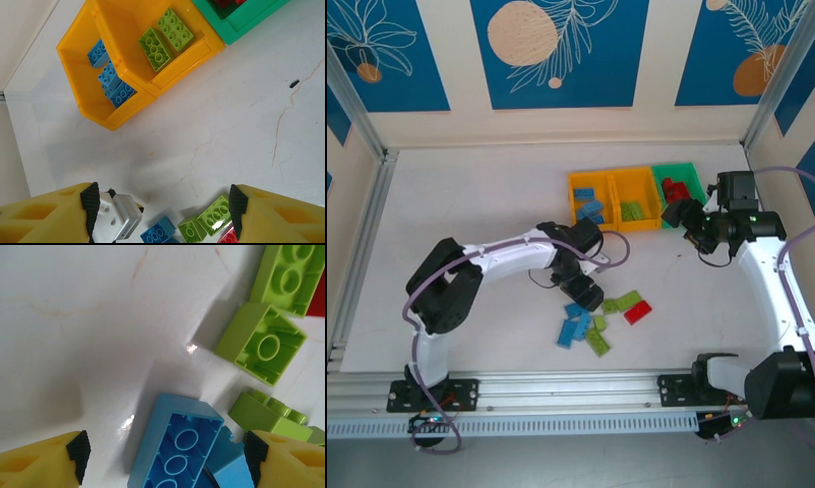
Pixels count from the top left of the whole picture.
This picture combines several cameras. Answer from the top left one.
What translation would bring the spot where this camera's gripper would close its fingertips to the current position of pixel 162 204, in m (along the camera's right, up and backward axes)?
(0.000, -0.115, -0.260)

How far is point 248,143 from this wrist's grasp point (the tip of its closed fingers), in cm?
19.9

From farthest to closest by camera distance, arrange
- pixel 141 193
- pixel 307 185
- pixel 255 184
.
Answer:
1. pixel 141 193
2. pixel 255 184
3. pixel 307 185

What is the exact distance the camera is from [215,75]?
27.5cm

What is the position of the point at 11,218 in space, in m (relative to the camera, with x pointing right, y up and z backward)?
(-0.046, -0.030, -0.061)

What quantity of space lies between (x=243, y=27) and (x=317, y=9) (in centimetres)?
7.4

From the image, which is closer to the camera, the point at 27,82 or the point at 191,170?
the point at 191,170

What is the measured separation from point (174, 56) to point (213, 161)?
16.5 centimetres

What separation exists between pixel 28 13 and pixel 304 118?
2.139ft

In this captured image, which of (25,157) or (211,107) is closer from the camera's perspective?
(211,107)

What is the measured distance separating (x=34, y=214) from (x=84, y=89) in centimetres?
31.2

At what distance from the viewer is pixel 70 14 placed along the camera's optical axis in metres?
0.457

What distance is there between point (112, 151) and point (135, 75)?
206 mm

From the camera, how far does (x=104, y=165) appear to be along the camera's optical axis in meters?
0.441

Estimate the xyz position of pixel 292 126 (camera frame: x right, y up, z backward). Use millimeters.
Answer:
(151, -5, -229)

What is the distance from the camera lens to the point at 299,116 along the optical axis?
0.733ft

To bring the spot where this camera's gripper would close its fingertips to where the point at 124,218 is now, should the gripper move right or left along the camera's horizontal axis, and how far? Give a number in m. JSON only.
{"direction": "left", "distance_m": 0.044}

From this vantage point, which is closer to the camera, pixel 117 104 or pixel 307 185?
pixel 307 185

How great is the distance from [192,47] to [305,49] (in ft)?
0.403

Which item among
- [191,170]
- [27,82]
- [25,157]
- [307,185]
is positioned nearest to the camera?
[307,185]

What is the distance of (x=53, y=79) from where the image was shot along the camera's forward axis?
1.743ft

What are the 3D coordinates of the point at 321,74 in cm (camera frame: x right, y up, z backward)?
(16.9, 5.0, -20.9)

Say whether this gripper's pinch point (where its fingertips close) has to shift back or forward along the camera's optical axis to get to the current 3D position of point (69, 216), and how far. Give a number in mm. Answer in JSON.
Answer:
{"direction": "back", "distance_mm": 27}

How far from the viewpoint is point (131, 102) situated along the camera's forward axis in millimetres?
314

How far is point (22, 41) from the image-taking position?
23.20 inches

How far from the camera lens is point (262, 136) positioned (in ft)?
0.816

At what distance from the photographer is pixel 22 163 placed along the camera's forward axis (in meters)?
0.723
